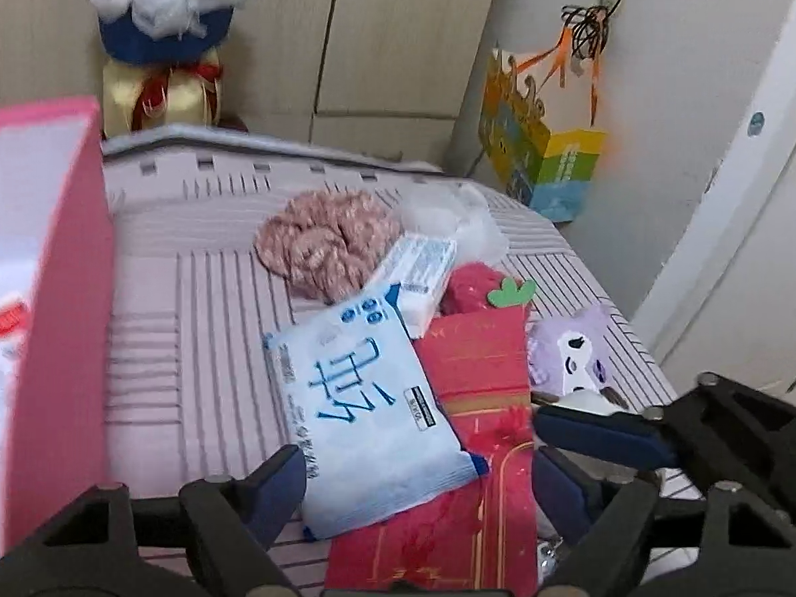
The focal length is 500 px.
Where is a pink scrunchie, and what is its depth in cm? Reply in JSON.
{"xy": [327, 241], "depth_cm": 30.5}
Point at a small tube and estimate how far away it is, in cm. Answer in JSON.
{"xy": [3, 324], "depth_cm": 21.9}
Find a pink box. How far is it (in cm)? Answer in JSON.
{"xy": [60, 327], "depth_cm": 15.0}
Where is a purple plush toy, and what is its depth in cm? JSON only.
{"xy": [570, 354], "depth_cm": 27.9}
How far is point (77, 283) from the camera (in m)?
0.18
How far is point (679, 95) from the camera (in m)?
0.56
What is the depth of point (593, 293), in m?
0.41
